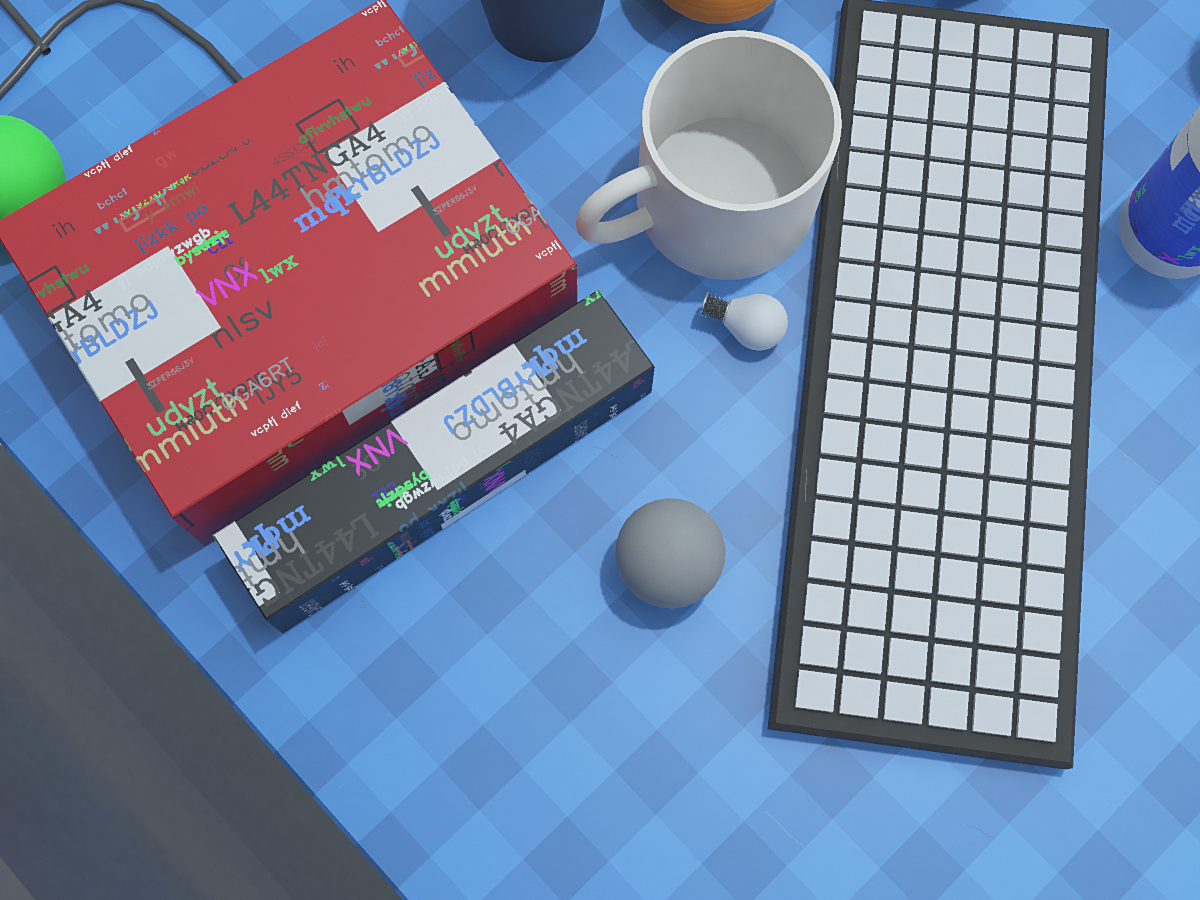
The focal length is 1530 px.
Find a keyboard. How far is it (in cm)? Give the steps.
Position in the image: (947, 390)
Edge pixels: (920, 749), (995, 15)
Size in the image = √((995 − 920)² + (749 − 15)²) = 738 px
Actual size ≈ 35.7 cm
Distance from the camera = focal length × actual size / size in the image = 1530 × 35.7 / 738 = 74.0 cm
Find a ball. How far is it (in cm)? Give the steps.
Position in the image: (670, 553)
Edge pixels: (631, 514), (708, 591)
Size in the image = √((708 − 631)² + (591 − 514)²) = 109 px
Actual size ≈ 4.6 cm
Distance from the camera = focal length × actual size / size in the image = 1530 × 4.6 / 109 = 64.6 cm
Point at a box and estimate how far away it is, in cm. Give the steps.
Position in the image: (289, 267)
Edge pixels: (92, 389), (482, 134)
Size in the image = √((482 − 92)² + (389 − 134)²) = 466 px
Actual size ≈ 20.1 cm
Distance from the camera = focal length × actual size / size in the image = 1530 × 20.1 / 466 = 66.0 cm
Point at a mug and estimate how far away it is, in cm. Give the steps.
Position in the image: (727, 150)
Edge pixels: (678, 265), (758, 32)
Size in the image = √((758 − 678)² + (265 − 32)²) = 246 px
Actual size ≈ 11.1 cm
Distance from the camera = focal length × actual size / size in the image = 1530 × 11.1 / 246 = 69.0 cm
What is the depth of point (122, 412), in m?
0.64
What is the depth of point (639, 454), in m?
0.70
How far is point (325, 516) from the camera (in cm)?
65.2
